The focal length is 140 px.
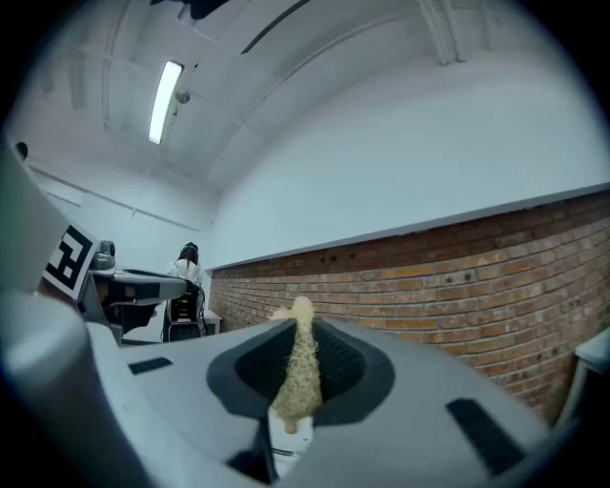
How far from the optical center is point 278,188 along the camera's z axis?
1.164m

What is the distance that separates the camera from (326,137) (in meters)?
0.947

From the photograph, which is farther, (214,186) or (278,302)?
(214,186)

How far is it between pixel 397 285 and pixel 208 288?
261.8 centimetres

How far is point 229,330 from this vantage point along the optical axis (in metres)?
1.393

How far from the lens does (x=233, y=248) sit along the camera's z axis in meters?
1.447

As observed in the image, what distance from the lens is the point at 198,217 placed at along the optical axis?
7.492 ft

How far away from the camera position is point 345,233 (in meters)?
0.663

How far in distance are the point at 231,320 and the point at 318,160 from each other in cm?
177.7

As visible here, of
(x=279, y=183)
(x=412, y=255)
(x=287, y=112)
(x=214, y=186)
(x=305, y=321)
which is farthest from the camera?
(x=214, y=186)

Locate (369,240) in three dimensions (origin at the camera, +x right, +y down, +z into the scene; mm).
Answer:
(332, -29, 721)

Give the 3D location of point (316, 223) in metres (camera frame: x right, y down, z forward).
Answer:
(0.059, -0.126, 0.793)

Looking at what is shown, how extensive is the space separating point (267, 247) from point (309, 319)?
97.5cm

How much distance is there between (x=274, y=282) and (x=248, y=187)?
1.253m

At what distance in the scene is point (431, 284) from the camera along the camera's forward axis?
48.6cm

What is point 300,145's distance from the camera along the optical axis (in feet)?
3.766

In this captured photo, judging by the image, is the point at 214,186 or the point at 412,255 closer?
the point at 412,255
